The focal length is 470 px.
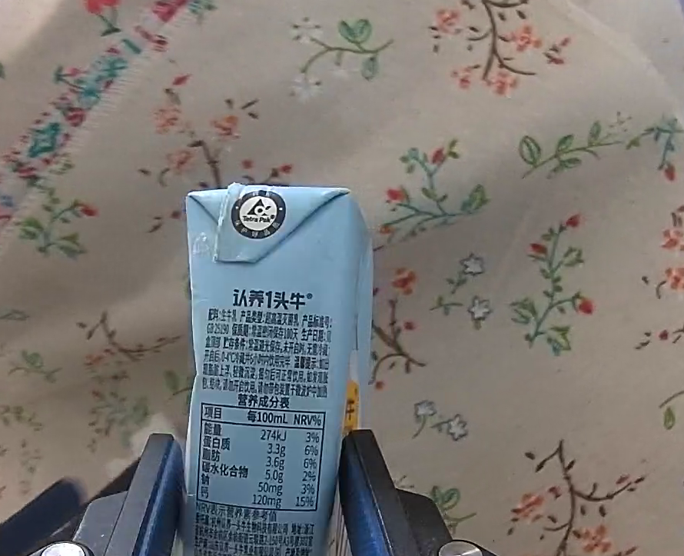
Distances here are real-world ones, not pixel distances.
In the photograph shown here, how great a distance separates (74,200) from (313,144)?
0.11 metres

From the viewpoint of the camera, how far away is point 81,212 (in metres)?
0.21

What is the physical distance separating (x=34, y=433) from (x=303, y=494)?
0.805ft

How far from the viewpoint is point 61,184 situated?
0.657 ft

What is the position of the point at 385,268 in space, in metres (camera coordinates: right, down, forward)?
(0.020, -0.004, 0.233)

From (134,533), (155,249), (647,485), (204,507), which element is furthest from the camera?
(155,249)

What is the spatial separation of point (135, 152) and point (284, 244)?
0.438ft

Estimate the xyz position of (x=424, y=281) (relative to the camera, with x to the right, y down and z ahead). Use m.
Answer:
(0.036, 0.001, 0.227)

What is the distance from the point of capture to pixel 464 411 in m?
0.20

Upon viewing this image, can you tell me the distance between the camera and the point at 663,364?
0.581 ft

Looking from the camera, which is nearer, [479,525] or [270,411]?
[270,411]

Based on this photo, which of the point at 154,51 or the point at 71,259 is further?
the point at 71,259

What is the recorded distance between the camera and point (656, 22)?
0.578ft

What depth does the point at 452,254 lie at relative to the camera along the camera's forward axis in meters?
0.22

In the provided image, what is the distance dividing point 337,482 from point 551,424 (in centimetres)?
12.3

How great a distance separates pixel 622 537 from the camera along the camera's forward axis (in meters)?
0.16

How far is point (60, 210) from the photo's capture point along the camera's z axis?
20.8cm

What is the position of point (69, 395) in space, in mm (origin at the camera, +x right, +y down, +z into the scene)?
(-149, 66, 253)

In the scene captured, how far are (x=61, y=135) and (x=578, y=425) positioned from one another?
0.24m

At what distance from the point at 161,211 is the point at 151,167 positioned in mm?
21

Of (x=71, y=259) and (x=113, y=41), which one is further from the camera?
(x=71, y=259)

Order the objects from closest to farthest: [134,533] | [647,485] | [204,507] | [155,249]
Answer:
1. [134,533]
2. [204,507]
3. [647,485]
4. [155,249]

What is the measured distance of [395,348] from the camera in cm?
22.4
